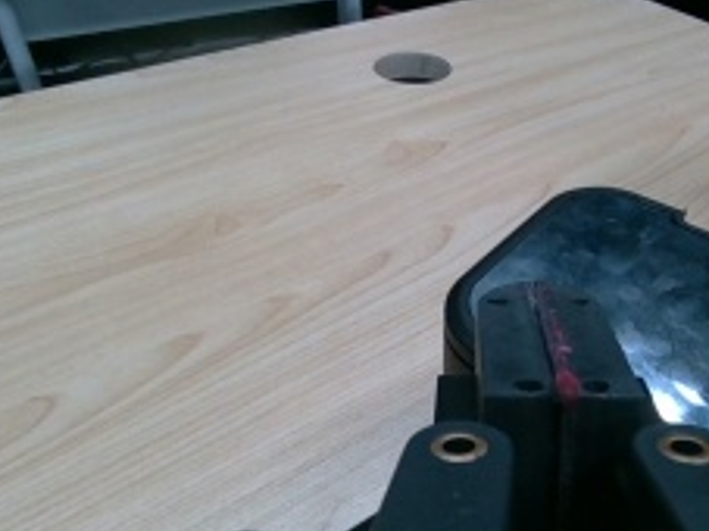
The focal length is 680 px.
Q1. From the camera's point of view, is the surface at (x=26, y=1) or the point at pixel (x=694, y=304) farther away?
A1. The surface at (x=26, y=1).

Q2. Please tell me whether the surface at (x=107, y=14) or the surface at (x=416, y=48) is farther from the camera.
A2. The surface at (x=107, y=14).

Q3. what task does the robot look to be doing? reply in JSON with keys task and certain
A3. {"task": "possibly approaching or handling the shiny dark object on the table", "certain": false}

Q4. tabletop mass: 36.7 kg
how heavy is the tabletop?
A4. 36.7 kg

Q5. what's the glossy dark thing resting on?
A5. It's on the light wood-grain tabletop.

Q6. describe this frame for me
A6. A wrist-camera view of a black gripper with a red mark between its fingers, in front of a shiny black-rimmed object on a light wood-grain table with a round hole near the far edge.

